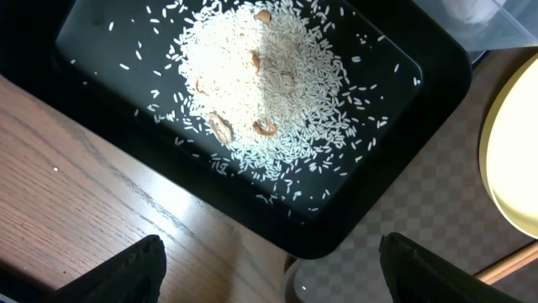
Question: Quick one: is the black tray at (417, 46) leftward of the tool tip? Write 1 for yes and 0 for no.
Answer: 0

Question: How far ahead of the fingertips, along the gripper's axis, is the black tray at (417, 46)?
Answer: 145 mm

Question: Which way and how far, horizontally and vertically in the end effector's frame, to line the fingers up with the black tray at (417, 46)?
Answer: right 109 mm / up 54 mm

